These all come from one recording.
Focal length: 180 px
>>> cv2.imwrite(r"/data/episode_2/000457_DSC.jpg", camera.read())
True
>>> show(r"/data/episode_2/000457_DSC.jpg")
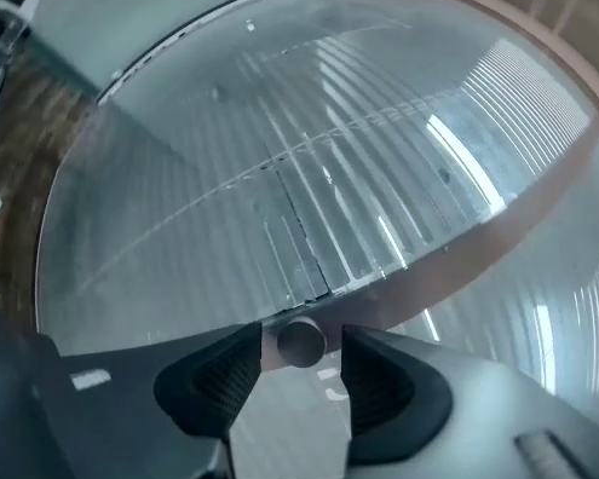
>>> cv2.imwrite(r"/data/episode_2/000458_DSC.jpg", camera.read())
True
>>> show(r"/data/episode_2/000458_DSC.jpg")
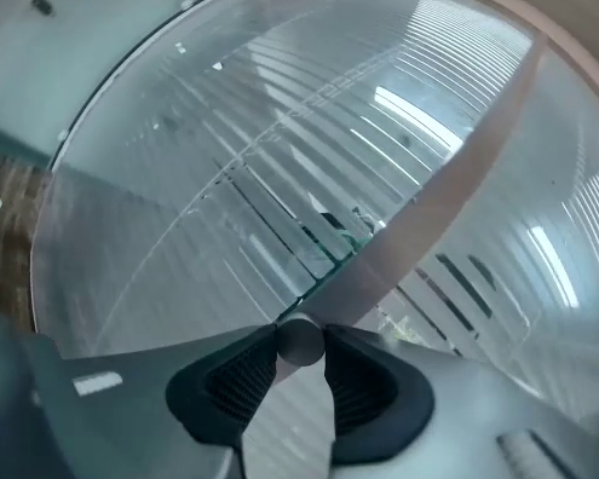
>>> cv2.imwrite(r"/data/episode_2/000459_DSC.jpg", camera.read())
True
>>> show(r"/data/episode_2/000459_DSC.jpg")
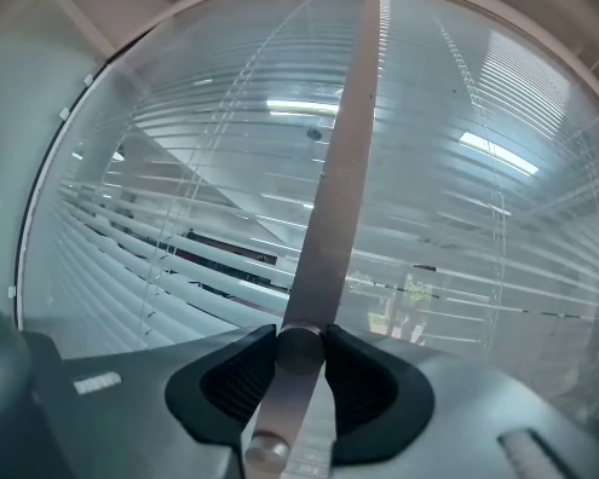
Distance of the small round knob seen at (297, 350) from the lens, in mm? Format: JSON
{"estimate_mm": 100}
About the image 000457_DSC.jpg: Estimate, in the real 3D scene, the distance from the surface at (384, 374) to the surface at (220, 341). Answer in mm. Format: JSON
{"estimate_mm": 65}
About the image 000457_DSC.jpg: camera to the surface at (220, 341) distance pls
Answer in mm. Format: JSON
{"estimate_mm": 69}
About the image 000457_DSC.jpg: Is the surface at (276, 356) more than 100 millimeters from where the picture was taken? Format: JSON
{"estimate": true}
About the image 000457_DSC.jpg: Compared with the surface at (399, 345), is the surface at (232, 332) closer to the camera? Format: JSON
{"estimate": false}
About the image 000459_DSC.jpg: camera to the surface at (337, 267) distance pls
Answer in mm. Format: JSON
{"estimate_mm": 111}
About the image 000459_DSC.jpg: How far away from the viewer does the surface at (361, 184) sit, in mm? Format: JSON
{"estimate_mm": 116}
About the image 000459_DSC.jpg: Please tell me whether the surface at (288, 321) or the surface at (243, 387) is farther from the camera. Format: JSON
{"estimate": "surface at (288, 321)"}
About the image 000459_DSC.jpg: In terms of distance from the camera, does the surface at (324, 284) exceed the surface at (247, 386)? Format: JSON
{"estimate": true}
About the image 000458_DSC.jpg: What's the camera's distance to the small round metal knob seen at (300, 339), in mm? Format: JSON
{"estimate_mm": 108}
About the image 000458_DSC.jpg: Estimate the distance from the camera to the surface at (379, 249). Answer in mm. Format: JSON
{"estimate_mm": 109}
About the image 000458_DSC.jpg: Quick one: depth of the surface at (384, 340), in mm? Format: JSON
{"estimate_mm": 82}
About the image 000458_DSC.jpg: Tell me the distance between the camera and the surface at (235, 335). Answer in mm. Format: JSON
{"estimate_mm": 87}
